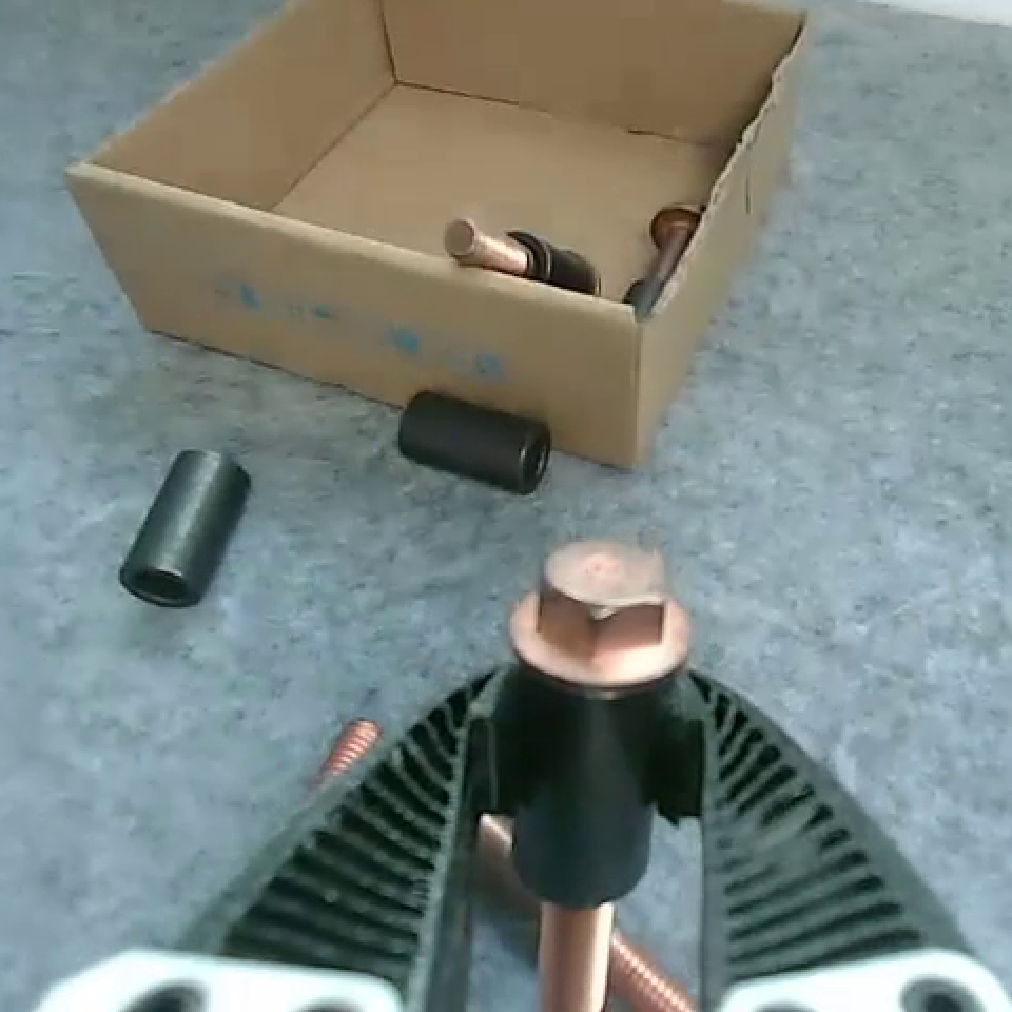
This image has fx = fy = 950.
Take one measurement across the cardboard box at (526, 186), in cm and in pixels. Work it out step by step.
True size ≈ 16.2 cm
Edge pixels: (190, 83), (744, 254)
Size in pixels = √((744 - 190)² + (254 - 83)²) = 580 px
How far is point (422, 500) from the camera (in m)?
0.237
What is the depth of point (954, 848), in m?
0.184
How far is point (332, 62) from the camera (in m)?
0.316
